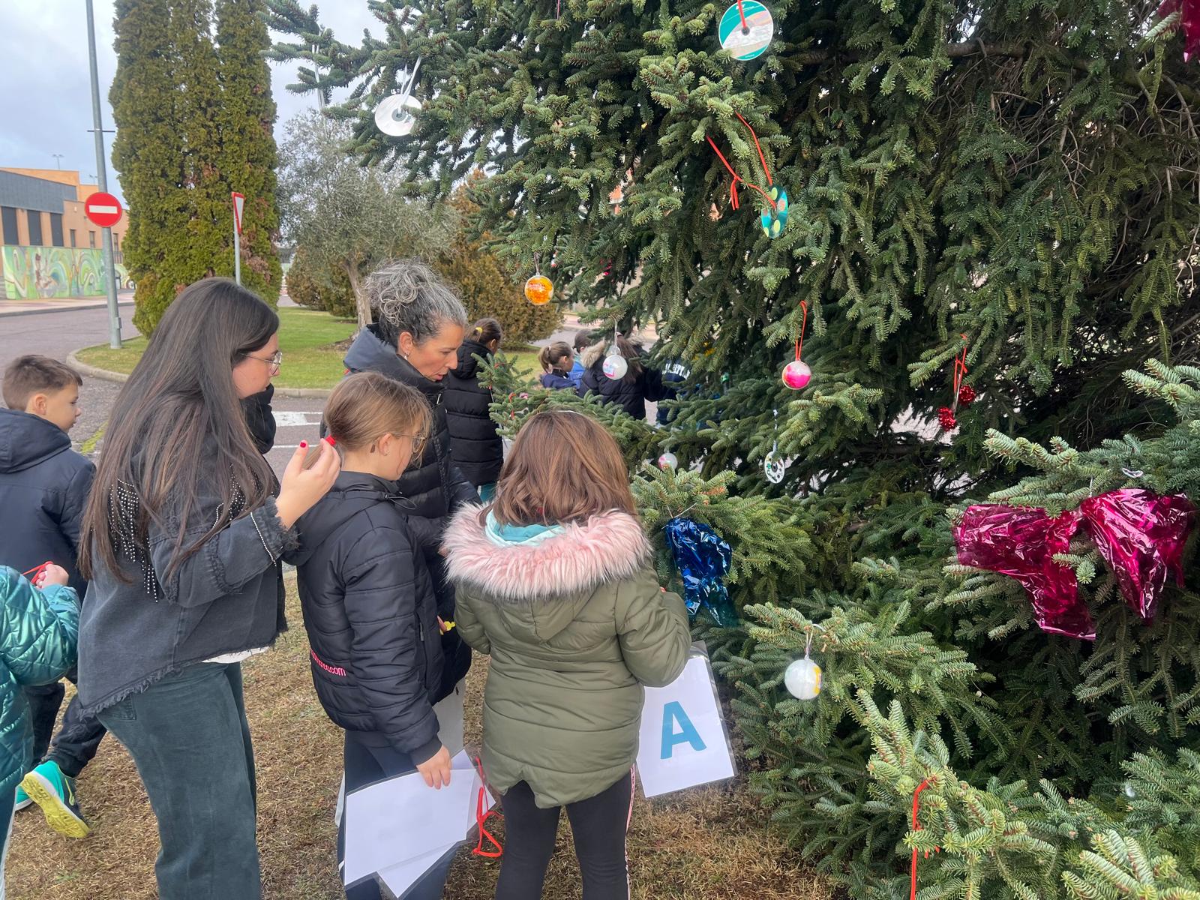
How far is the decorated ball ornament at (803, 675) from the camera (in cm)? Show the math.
Edge pixels: (806, 657), (806, 700)
Actual size ≈ 11.1 cm
Apparent size = 700 − 657 = 43 px
Focal length ≈ 750 px
Distance from the camera = focal length × actual size ÷ apparent size = 750 × 11.1 ÷ 43 = 193.6 cm
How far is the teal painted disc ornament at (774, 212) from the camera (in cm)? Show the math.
Edge pixels: (784, 189), (768, 237)
Actual size ≈ 16.6 cm
Apparent size = √((784 − 768)² + (237 − 189)²) = 51 px
Distance from the camera = focal length × actual size ÷ apparent size = 750 × 16.6 ÷ 51 = 244.1 cm
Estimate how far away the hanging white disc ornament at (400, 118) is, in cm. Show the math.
Edge pixels: (373, 110), (420, 110)
Actual size ≈ 15.3 cm
Apparent size = 420 − 373 = 47 px
Distance from the camera = focal length × actual size ÷ apparent size = 750 × 15.3 ÷ 47 = 244.1 cm
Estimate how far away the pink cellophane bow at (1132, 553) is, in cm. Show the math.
Edge pixels: (1145, 489), (1145, 621)
Actual size ≈ 28.4 cm
Apparent size = 621 − 489 = 132 px
Distance from the camera = focal length × actual size ÷ apparent size = 750 × 28.4 ÷ 132 = 161.4 cm
